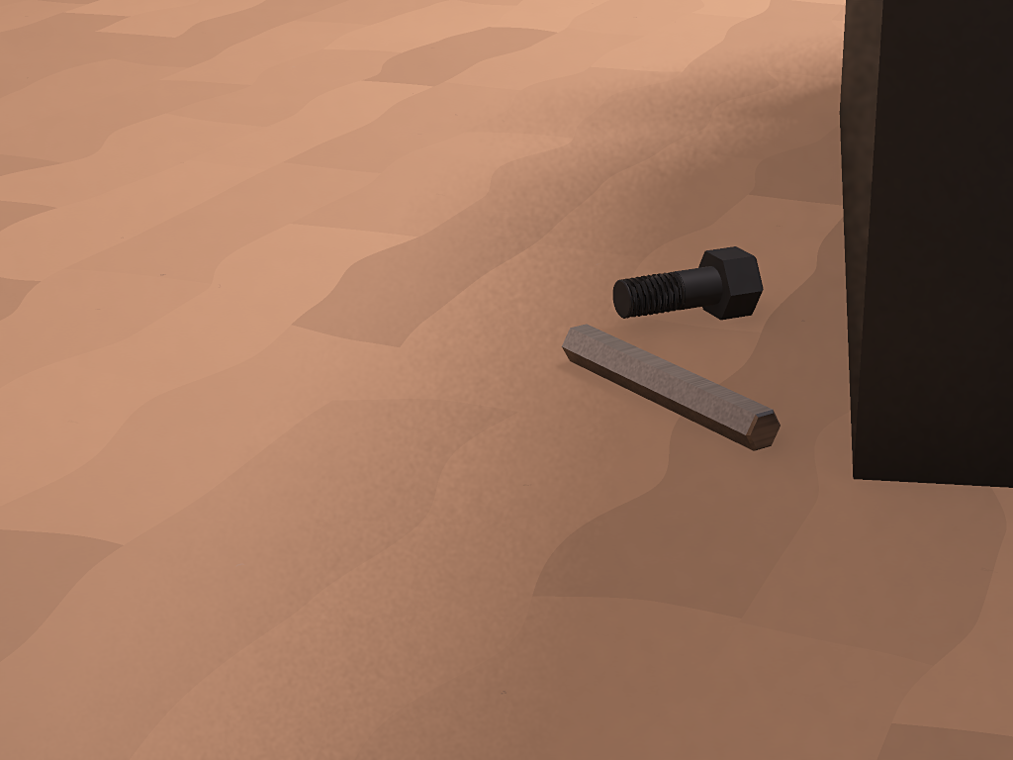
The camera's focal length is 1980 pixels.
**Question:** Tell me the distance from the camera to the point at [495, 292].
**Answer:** It's 16.3 inches away.

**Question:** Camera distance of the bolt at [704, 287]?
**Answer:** Approximately 15.4 inches.

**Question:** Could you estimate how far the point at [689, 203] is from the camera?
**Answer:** It's 18.7 inches away.

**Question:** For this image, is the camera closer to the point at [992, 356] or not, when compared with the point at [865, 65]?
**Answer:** Yes

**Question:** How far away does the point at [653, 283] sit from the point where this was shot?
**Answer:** The camera is 15.3 inches from the point at [653, 283].

